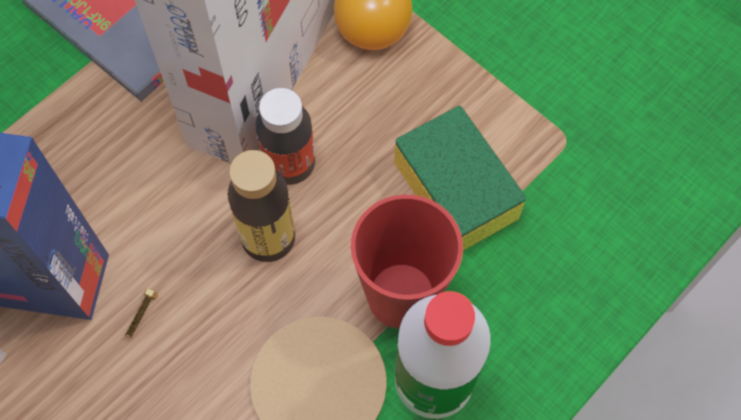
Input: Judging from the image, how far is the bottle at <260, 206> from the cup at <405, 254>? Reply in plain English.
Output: Going straight from the bottle at <260, 206> to the cup at <405, 254> covers 0.125 m.
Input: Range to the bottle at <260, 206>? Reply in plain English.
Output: The image puts the bottle at <260, 206> at a depth of 0.691 m.
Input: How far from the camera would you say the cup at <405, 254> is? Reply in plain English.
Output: The distance from the camera to the cup at <405, 254> is 0.756 m.
